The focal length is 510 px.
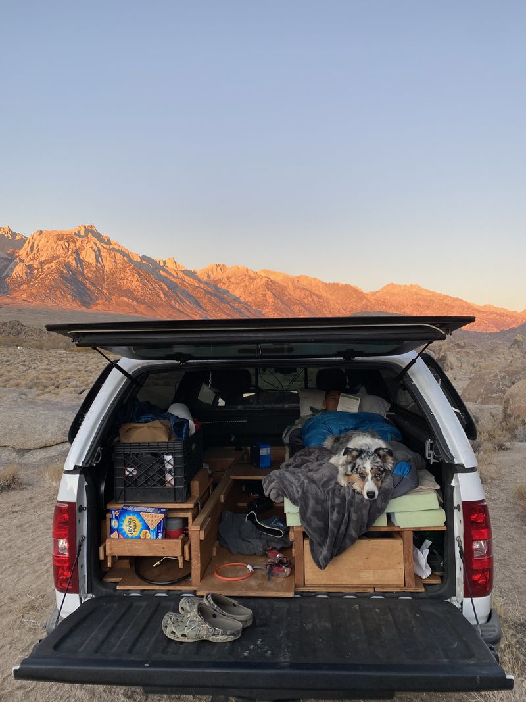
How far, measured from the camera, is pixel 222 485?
3.83 m

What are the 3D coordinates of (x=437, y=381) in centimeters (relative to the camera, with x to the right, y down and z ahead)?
(103, 18, 302)

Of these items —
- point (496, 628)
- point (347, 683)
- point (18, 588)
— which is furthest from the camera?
point (18, 588)

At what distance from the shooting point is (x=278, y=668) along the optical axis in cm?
203

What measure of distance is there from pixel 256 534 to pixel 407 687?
1837 millimetres

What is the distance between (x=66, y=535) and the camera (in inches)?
105

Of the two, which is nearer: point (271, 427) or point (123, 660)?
point (123, 660)

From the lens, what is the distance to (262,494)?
15.2 ft

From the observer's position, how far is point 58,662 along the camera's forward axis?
2.10m

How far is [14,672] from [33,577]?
3062 mm

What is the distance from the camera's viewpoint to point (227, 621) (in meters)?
2.38

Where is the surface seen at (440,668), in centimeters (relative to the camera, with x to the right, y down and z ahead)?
(70, 125, 201)

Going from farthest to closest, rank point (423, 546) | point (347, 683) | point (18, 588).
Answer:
point (18, 588)
point (423, 546)
point (347, 683)

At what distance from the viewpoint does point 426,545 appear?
2.93m

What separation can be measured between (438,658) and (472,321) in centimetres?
142

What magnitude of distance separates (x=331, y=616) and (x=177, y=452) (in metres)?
1.26

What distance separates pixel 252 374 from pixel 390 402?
51.9 inches

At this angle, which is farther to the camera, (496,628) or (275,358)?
(275,358)

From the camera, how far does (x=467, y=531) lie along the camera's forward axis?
253 centimetres

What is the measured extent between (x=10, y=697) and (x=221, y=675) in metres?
1.94

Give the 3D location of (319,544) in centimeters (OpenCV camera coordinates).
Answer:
(31, 106, 281)

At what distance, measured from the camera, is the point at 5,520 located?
651 cm

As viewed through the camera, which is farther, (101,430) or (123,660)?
(101,430)
